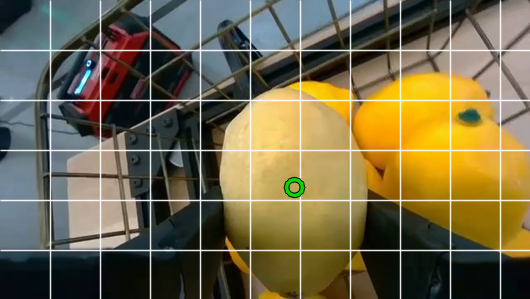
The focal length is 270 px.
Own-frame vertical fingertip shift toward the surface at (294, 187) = Up
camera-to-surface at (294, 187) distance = 8 centimetres
